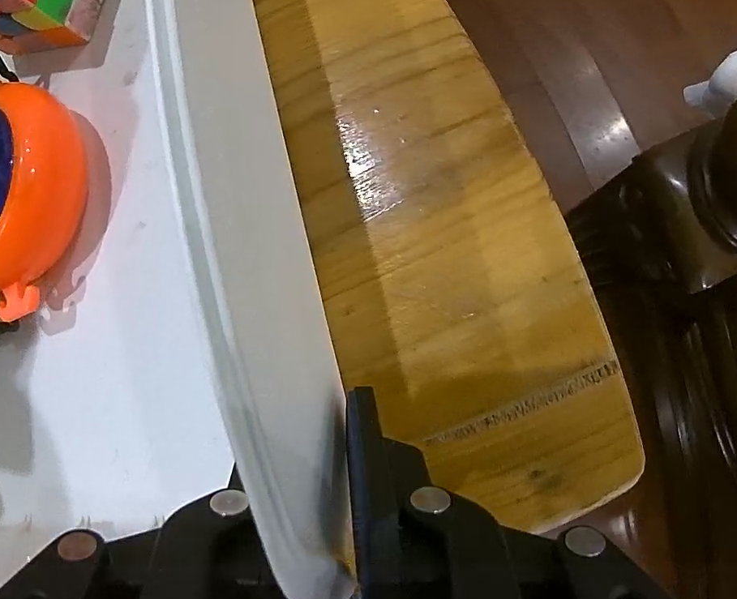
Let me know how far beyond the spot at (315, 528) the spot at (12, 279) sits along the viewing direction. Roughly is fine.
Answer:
~6 centimetres
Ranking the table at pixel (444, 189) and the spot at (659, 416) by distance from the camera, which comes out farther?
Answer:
the spot at (659, 416)
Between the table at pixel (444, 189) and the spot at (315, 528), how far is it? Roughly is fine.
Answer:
~10 centimetres
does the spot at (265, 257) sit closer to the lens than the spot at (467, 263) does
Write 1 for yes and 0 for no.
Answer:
1
